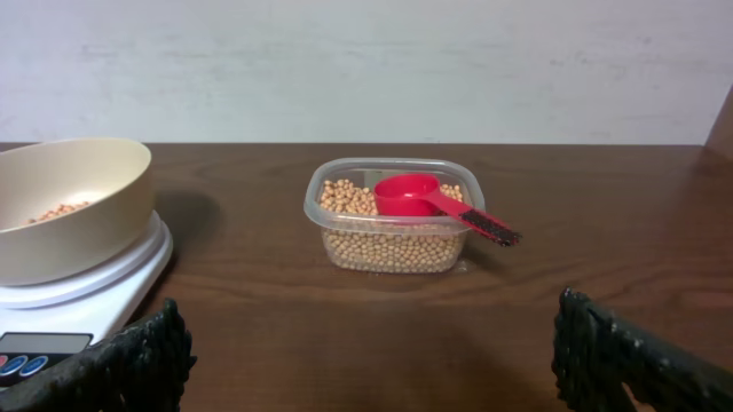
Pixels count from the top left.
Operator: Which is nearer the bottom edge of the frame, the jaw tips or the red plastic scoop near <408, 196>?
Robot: The jaw tips are nearer the bottom of the frame than the red plastic scoop near <408, 196>.
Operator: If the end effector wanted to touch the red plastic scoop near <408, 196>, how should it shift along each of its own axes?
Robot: The gripper should go 3.9cm to the right, 6.2cm down and 23.7cm forward.
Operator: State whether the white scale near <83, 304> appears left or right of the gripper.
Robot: Left, as far as I can tell.
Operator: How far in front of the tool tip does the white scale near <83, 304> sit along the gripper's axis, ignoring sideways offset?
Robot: Close to 15.9cm.
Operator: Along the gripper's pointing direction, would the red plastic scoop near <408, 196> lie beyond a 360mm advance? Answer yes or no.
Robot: no
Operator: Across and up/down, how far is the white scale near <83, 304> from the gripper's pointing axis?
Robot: Aligning the claw with the white scale near <83, 304> in the gripper's own frame takes 22.4cm to the left and 12.3cm down.
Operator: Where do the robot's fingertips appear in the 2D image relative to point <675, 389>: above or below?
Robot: The robot's fingertips appear above point <675, 389> in the 2D image.
